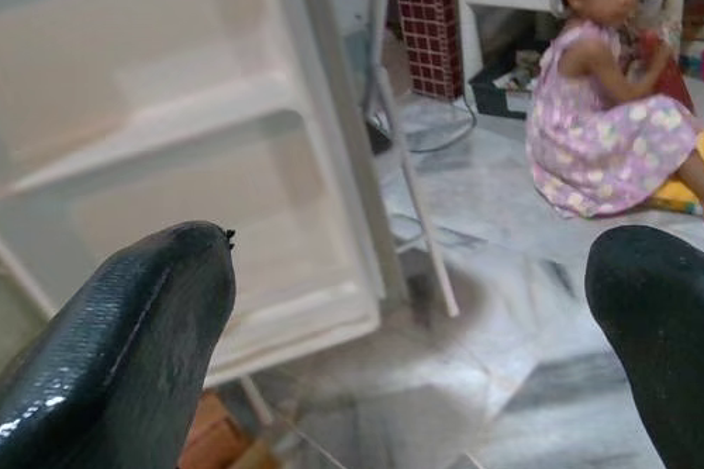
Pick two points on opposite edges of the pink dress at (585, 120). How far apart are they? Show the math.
Physical span ≈ 36.4 cm
Edge pixels: (541, 73), (652, 193)
Span in pixels = sqrt((652 - 541)^2 + (193 - 73)^2) = 163 px
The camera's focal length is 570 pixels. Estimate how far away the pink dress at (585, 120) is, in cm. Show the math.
Depth = focal length * physical span / span in pixels = 570 * 36.4 / 163 = 127.3 cm
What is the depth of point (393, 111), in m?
0.933
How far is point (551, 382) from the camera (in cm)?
95.1
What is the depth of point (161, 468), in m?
0.073
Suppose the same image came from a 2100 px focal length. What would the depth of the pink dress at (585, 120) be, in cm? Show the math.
Depth = focal length * physical span / span in pixels = 2100 * 36.4 / 163 = 469.0 cm
